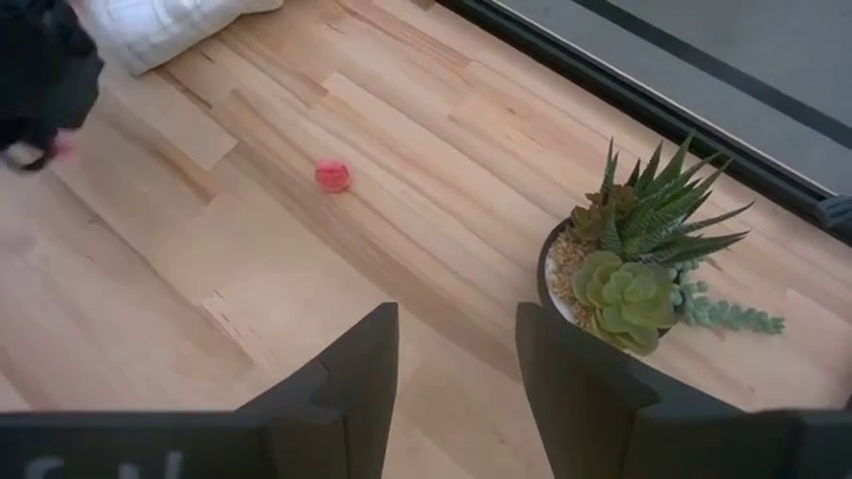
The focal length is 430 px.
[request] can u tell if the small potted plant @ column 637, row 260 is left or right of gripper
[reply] Confirmed: right.
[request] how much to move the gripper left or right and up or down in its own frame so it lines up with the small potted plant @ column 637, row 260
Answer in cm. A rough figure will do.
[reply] Go 13 centimeters right and 6 centimeters down.
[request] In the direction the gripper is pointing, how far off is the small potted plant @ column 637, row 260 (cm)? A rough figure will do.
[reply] 17 centimeters along the approach axis.
